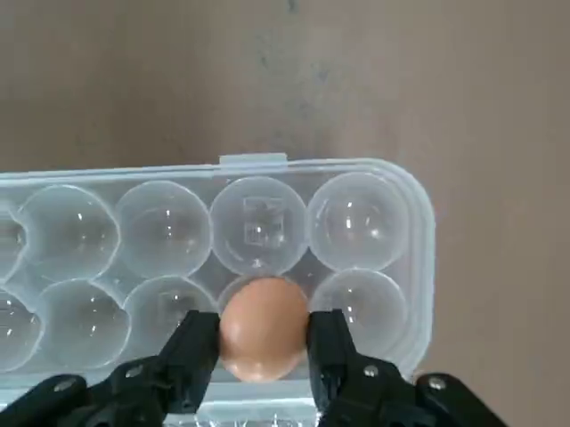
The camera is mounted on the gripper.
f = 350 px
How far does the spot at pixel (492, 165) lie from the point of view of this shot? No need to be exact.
19 cm
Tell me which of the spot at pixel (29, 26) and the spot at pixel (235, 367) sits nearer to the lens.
the spot at pixel (235, 367)
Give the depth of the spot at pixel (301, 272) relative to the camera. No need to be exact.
18 cm
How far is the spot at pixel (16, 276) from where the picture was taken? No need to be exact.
18 cm
